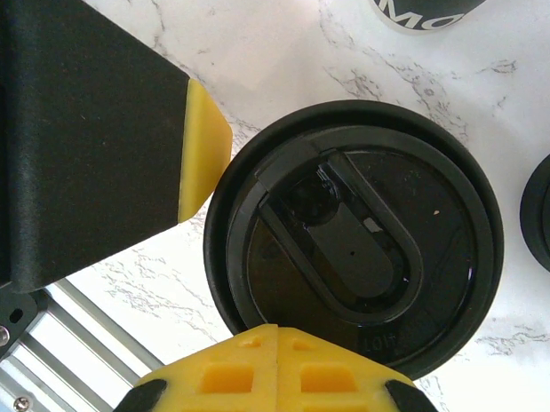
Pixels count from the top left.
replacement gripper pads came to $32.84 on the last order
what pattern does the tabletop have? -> grey marble-style veining on white
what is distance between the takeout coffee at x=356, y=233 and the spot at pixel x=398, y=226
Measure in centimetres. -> 1.1 cm
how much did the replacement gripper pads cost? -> $32.84
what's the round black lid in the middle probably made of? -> It looks like glossy black plastic.
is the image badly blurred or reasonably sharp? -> reasonably sharp
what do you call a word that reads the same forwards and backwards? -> a palindrome
